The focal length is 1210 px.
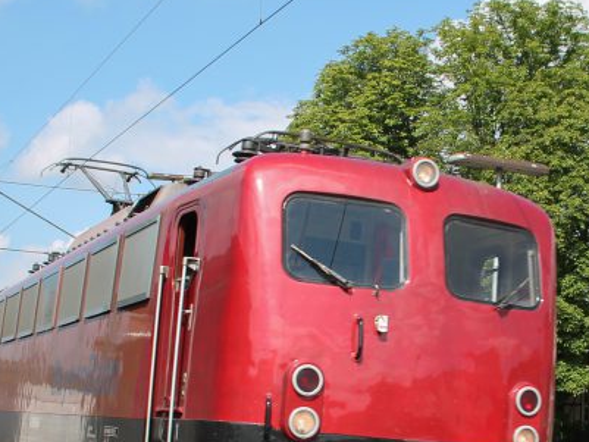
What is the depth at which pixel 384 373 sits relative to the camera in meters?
7.82

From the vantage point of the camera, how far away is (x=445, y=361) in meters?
8.03

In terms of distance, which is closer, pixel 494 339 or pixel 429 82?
pixel 494 339

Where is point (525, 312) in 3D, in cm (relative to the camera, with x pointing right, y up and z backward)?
(164, -64, -848)

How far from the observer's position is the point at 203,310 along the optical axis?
319 inches

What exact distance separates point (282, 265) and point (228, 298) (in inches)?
15.9

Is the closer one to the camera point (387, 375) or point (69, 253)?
point (387, 375)

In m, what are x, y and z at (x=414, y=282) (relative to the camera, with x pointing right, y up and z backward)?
(0.81, -0.41, -8.10)

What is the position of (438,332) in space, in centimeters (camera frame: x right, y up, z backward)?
(97, -75, -806)

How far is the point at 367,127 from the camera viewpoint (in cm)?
3771

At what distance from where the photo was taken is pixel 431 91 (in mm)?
39513

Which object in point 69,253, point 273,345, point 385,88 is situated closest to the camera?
point 273,345

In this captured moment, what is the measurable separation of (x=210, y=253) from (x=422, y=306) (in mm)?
1462

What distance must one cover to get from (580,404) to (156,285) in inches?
1516

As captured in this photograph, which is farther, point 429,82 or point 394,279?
point 429,82

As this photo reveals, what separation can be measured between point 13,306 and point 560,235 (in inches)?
926

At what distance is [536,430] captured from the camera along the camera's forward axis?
824 centimetres

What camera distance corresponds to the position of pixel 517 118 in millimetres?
36611

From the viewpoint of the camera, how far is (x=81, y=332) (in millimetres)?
11223

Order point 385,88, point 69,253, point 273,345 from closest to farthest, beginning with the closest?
point 273,345
point 69,253
point 385,88

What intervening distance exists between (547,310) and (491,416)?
99 centimetres

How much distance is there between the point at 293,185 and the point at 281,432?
5.40 ft

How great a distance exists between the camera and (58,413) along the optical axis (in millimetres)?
11732
